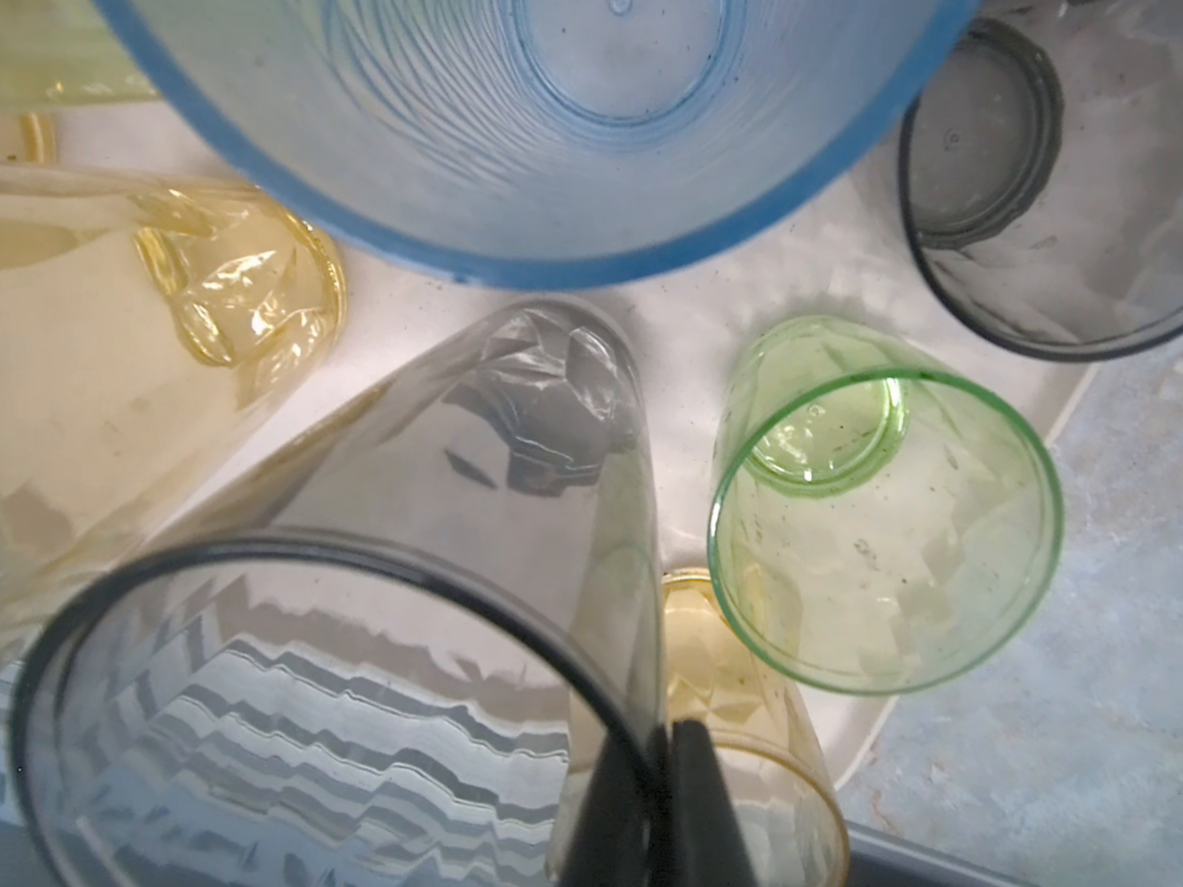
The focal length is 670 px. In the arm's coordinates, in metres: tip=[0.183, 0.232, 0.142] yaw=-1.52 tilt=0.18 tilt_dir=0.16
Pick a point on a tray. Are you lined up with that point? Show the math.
Tray: at (782, 280)
Spot straight below the gripper: (675, 424)
Offset right in the picture ≈ 0.031 m
Offset up in the picture ≈ 0.044 m
Picture right, in the arm's axes = (cos(yaw), sin(yaw)) = (cos(-1.52), sin(-1.52)) = (0.051, -0.999)
Picture up, in the arm's axes = (-sin(yaw), cos(yaw)) = (0.999, 0.051)
Move = offset right × picture right + offset up × picture up = 0.031 × (0.051, -0.999) + 0.044 × (0.999, 0.051) = (0.046, -0.029) m
New position = tip + move = (0.183, 0.232) + (0.046, -0.029) = (0.229, 0.203) m
Distance to move = √(0.046² + (-0.029)²) = 0.054 m
Lined up (within 0.02 m)? 0.054 ≥ 0.02, so no
